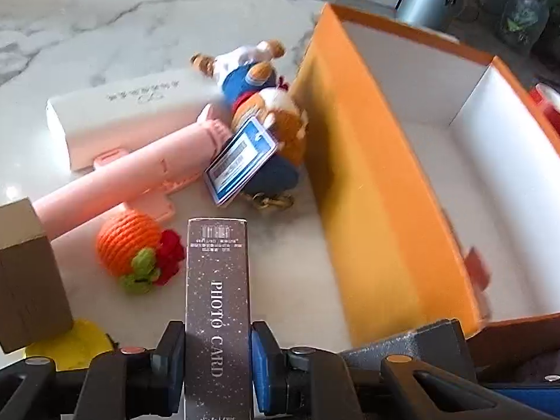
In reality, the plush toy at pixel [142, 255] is 5.1 cm wide.
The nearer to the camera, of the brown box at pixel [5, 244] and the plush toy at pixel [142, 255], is the brown box.
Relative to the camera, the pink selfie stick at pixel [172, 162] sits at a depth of 29.4 cm.
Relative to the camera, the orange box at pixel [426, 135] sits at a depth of 44.8 cm.
